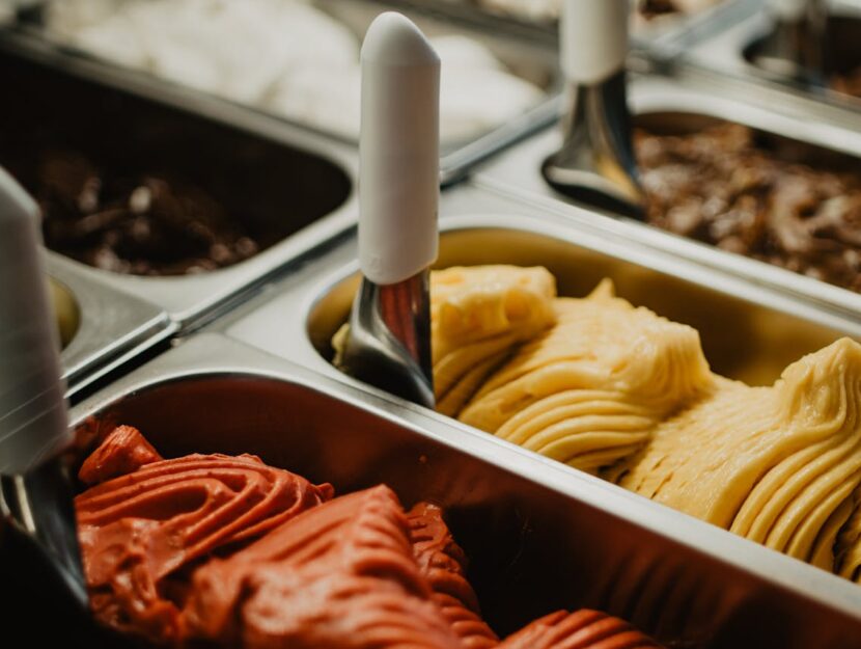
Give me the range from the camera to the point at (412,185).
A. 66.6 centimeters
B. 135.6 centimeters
A.
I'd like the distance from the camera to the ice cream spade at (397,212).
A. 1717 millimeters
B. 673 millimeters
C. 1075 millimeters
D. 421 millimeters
B.
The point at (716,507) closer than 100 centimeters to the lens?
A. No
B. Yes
B.
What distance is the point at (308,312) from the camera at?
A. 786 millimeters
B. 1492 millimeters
A.
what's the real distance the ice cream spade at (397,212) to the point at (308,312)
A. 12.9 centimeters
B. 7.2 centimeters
A.
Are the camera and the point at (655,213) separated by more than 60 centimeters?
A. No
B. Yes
B.
